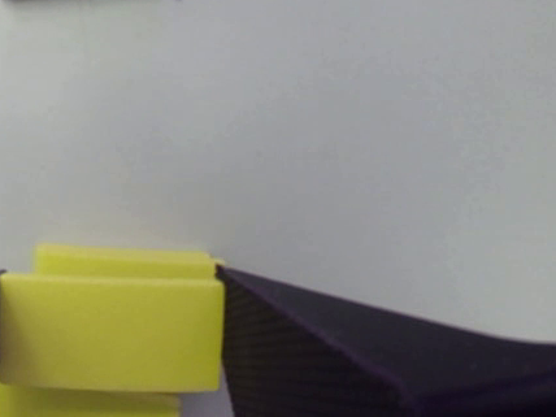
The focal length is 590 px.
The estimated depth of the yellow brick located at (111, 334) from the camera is 13.1 centimetres.
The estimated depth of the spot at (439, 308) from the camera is 16.5 centimetres.
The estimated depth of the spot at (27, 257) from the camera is 13.3 centimetres.
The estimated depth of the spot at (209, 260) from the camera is 13.4 centimetres.
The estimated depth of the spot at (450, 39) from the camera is 15.3 centimetres.
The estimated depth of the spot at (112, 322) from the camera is 13.2 centimetres.
